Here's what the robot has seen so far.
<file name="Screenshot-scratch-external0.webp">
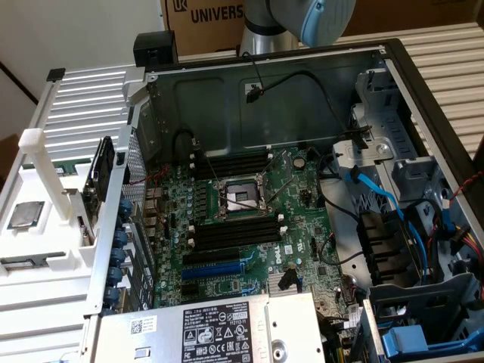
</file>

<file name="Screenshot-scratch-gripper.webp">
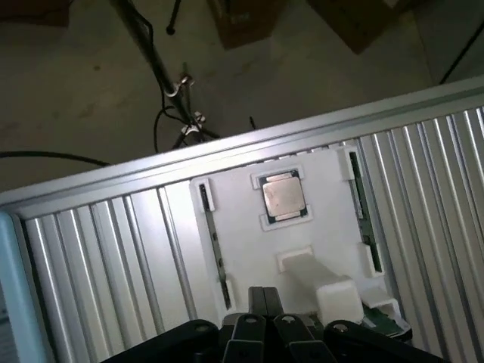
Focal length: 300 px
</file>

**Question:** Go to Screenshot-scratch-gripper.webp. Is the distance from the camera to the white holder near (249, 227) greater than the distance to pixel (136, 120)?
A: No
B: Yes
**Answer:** A

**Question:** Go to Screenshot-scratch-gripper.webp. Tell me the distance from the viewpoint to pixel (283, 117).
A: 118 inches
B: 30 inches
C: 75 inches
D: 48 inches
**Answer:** D

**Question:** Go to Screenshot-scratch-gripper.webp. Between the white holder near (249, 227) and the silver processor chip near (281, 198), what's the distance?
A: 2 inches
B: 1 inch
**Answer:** A

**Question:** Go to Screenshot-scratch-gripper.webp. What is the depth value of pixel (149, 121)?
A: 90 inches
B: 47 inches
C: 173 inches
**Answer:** B

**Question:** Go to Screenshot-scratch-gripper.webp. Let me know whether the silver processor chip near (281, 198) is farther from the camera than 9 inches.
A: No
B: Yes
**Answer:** B

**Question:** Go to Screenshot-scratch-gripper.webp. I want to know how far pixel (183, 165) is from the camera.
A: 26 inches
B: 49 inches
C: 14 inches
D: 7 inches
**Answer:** C

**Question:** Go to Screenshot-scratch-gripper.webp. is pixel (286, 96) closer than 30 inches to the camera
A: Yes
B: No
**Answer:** B

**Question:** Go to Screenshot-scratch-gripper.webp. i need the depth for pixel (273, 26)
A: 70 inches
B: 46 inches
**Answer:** B

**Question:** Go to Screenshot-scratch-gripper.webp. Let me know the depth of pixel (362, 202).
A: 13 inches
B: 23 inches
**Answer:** A

